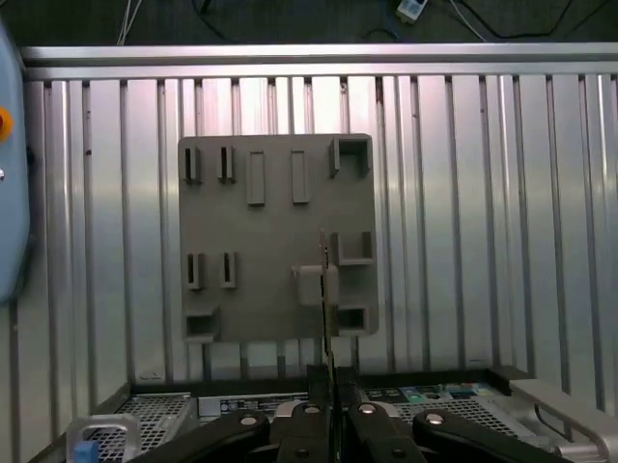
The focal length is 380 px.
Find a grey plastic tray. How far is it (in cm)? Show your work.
Location: (261, 195)
Endpoints: (274, 136), (281, 339)
Apparent span = sqrt((281 - 274)^2 + (339 - 136)^2) = 203 px
Actual span ≈ 21.6 cm
Distance from the camera = focal length * actual span / apparent span = 380 * 21.6 / 203 = 40.4 cm
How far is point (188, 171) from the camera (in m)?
0.39
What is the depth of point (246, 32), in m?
1.26
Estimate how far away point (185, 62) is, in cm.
42.0
